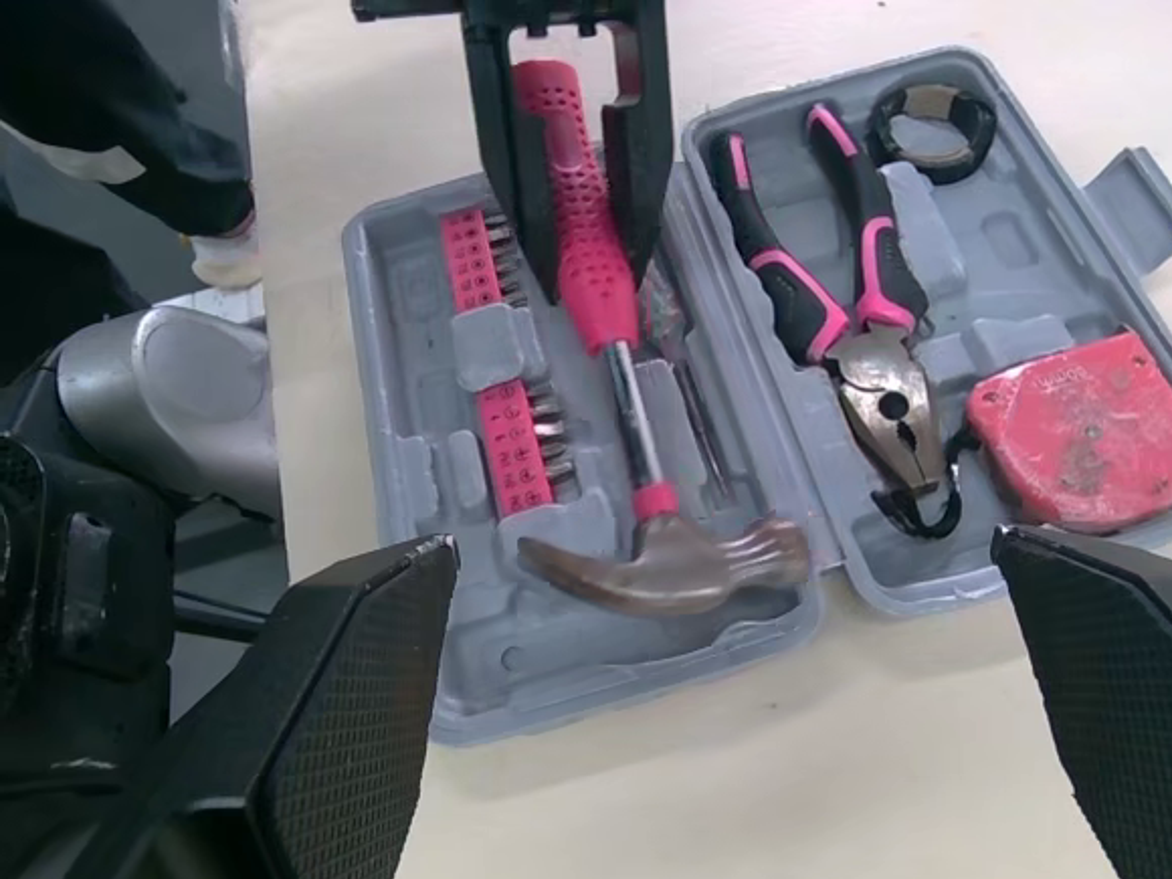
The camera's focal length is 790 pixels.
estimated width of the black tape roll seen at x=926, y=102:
42 mm
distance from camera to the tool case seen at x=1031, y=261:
258 mm
